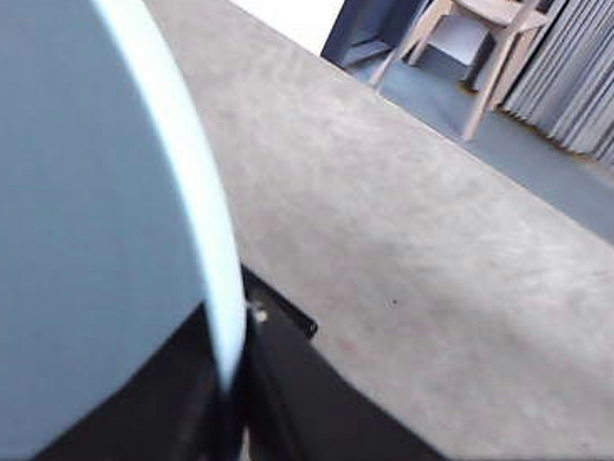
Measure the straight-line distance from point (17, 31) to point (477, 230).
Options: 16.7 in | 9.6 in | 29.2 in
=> 29.2 in
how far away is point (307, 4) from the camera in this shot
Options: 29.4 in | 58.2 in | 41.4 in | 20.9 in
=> 58.2 in
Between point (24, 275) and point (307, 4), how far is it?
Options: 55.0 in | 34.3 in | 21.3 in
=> 55.0 in
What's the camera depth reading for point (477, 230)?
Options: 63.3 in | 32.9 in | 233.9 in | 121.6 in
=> 32.9 in
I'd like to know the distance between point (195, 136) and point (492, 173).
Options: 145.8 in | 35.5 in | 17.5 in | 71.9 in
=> 35.5 in
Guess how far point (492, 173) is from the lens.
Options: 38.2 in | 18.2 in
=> 38.2 in
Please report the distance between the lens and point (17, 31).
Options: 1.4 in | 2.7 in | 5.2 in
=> 5.2 in
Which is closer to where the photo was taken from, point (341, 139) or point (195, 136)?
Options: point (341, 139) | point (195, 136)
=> point (195, 136)
